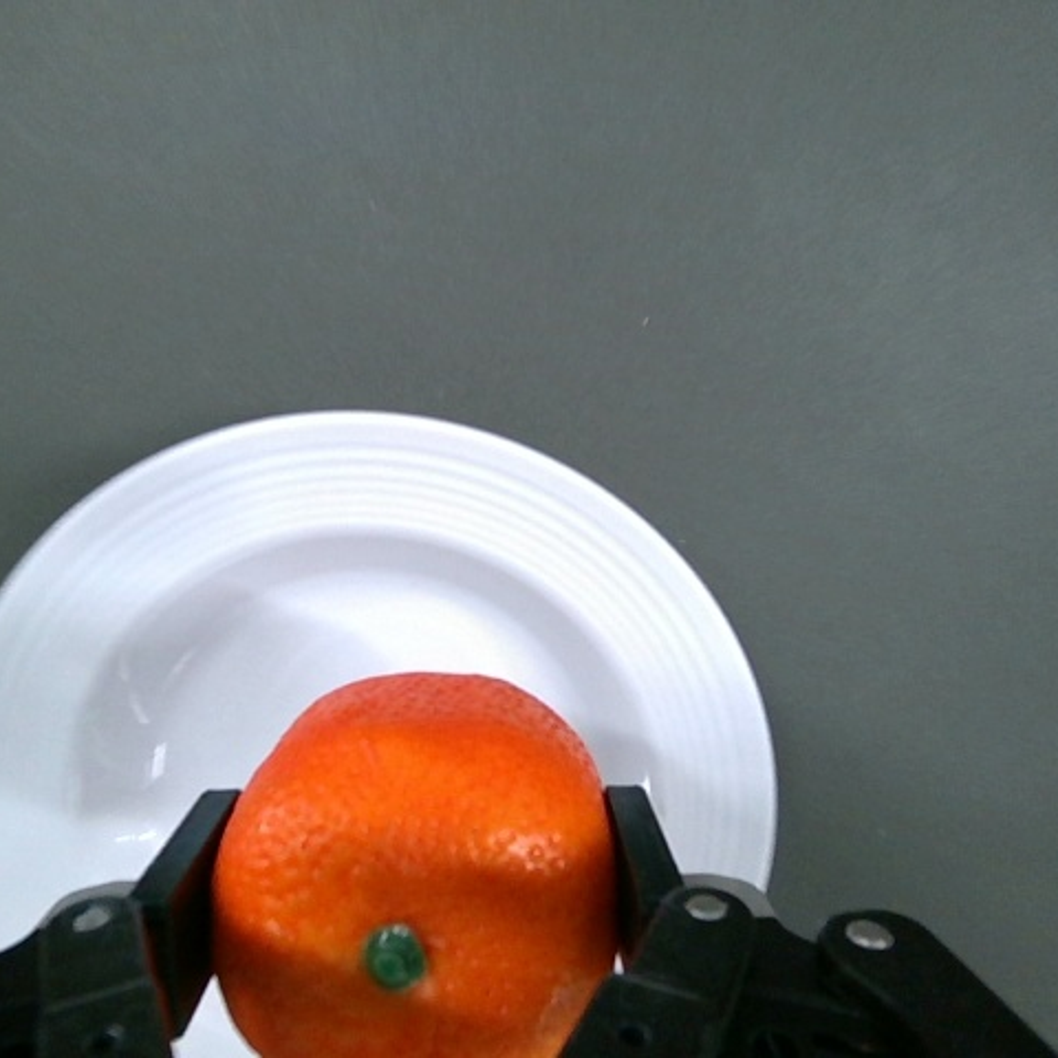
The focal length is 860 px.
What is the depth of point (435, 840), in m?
0.12
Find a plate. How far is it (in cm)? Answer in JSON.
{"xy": [281, 560], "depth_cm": 22.9}
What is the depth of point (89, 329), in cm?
23.6
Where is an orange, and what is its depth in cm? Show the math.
Location: (417, 871)
Edge pixels: (217, 865), (611, 865)
Apparent size = 611 − 217 = 394 px
Real size ≈ 6.0 cm
Distance from the camera = focal length × real size ÷ apparent size = 860 × 6.0 ÷ 394 = 13.1 cm
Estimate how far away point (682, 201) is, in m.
0.23
